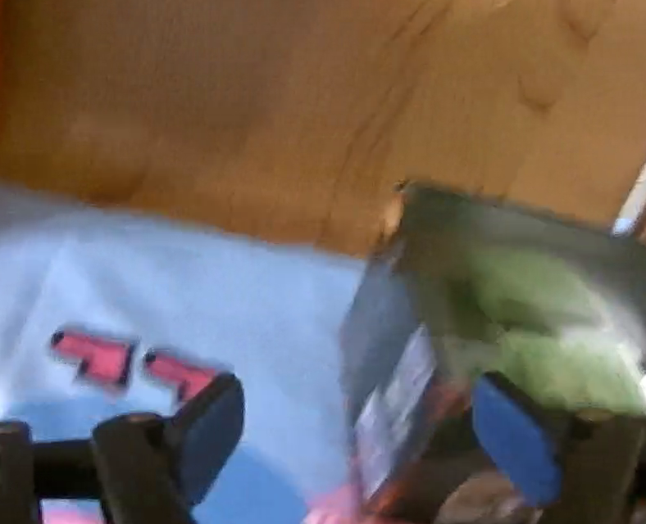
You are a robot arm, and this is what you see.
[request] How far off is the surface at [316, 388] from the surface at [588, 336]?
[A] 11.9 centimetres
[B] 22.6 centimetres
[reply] [A]
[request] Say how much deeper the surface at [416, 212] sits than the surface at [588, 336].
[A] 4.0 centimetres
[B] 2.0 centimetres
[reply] [A]
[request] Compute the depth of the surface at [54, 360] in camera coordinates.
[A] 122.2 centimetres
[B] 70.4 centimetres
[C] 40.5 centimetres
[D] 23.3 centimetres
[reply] [D]
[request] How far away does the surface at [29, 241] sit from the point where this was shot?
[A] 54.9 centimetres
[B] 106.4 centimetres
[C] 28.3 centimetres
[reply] [C]
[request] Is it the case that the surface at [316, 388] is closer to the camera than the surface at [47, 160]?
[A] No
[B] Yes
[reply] [B]
